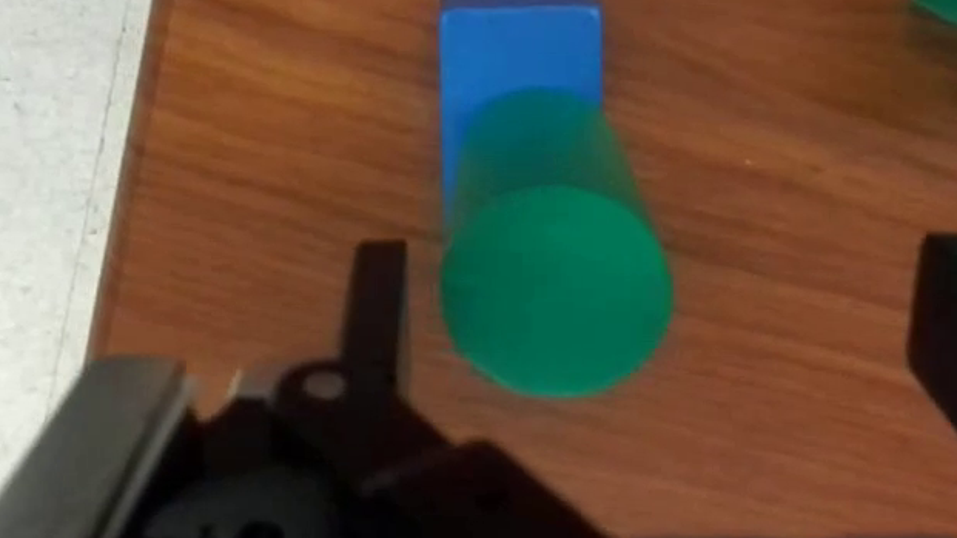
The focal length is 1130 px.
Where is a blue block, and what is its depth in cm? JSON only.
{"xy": [520, 34], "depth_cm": 19.2}
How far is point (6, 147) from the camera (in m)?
1.03
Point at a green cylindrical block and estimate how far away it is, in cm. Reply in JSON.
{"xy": [554, 265], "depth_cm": 13.7}
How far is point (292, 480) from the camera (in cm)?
11.0
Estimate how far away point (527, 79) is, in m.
0.19
